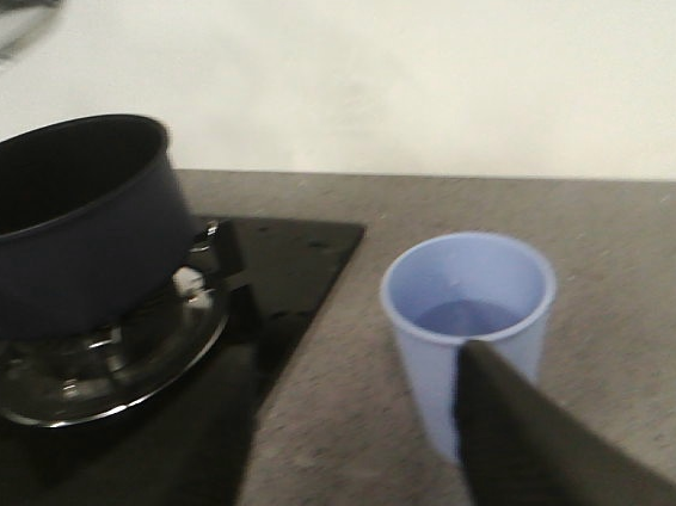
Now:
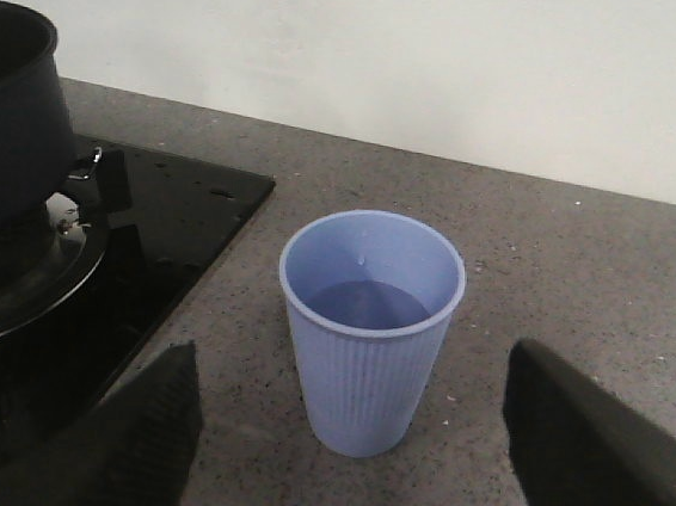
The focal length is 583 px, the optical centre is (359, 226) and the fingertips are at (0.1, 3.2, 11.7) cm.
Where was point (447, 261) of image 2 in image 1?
[533, 268]
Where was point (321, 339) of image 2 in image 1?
[430, 354]
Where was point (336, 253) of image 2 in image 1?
[430, 277]
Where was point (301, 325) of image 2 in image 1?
[409, 345]
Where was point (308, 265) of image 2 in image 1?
[407, 291]
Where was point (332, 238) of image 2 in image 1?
[425, 263]
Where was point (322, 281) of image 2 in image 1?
[422, 305]
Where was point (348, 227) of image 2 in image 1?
[437, 252]
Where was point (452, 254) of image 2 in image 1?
[536, 260]
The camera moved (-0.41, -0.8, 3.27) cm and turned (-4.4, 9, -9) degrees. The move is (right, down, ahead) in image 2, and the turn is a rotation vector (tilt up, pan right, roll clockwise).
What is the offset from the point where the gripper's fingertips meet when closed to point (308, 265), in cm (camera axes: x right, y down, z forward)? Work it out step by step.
In image 1: (407, 291)
Lens distortion: small
Corrected for the turn = (407, 291) rotated by (4.4, -9, 9) degrees = (308, 246)
Parallax in y = 246 − 265 = -19 px
Pixels from centre = 246 − 226 = 20 px
Depth = (focal length × move down − pixels from centre × move ahead) ÷ parallax = (583 × (-0.8) − 20 × 3.27) ÷ (-19) = (-466.4 − 65.4) ÷ (-19) = -531.8 ÷ (-19) = 28.0 cm
Right of the camera = (x − centre x) × depth ÷ focal length = (308 − 359) × 28.0 ÷ 583 = -2.4 cm
Down from the camera = (y − centre y) × depth ÷ focal length = (265 − 226) × 28.0 ÷ 583 = 1.9 cm
From the fingertips = (right, down, depth) − fingertips = (-2.4, 1.9, 28.0) − (0.1, 3.2, 11.7) = (-2.5, -1.3, 16.3) cm
Would closing now pinch that exact spot? no
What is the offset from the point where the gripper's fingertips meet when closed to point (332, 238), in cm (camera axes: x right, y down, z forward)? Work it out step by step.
In image 1: (425, 263)
Lens distortion: small, but there's too little parallax to triangulate reliably
Depth by eye ≈ 29.1 cm
Right of the camera = (x − centre x) × depth ÷ focal length = (332 − 359) × 29.1 ÷ 583 = -1.3 cm
Down from the camera = (y − centre y) × depth ÷ focal length = (238 − 226) × 29.1 ÷ 583 = 0.6 cm
From the fingertips = (right, down, depth) − fingertips = (-1.3, 0.6, 29.1) − (0.1, 3.2, 11.7) = (-1.4, -2.6, 17.4) cm
Would closing now pinch that exact spot? no
